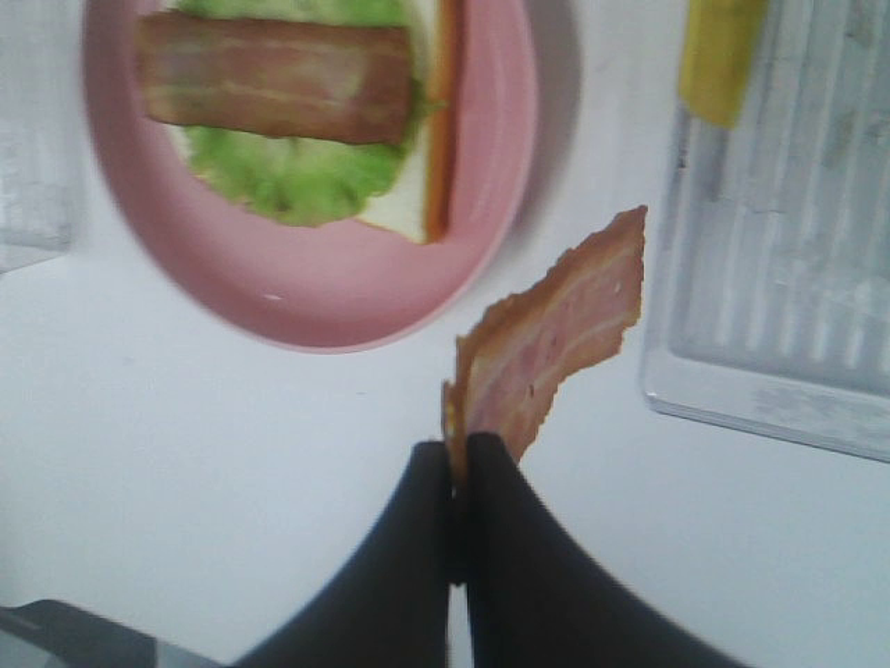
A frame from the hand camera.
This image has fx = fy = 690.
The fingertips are 19 cm off the table.
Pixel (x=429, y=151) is 3 cm above the table.
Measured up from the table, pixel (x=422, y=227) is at 3 cm.
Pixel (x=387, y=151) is 3 cm above the table.
